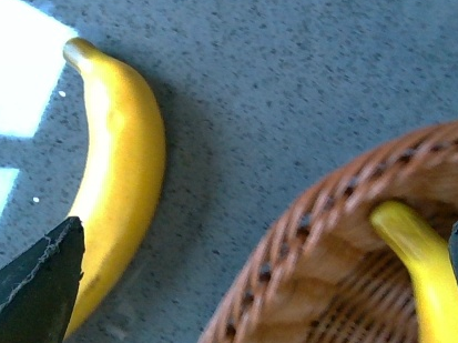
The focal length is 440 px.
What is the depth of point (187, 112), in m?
0.258
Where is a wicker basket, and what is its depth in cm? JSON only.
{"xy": [315, 316], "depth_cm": 21.9}
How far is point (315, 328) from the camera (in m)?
0.221
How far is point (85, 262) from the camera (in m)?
0.221
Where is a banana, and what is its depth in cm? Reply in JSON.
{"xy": [121, 183], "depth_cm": 22.3}
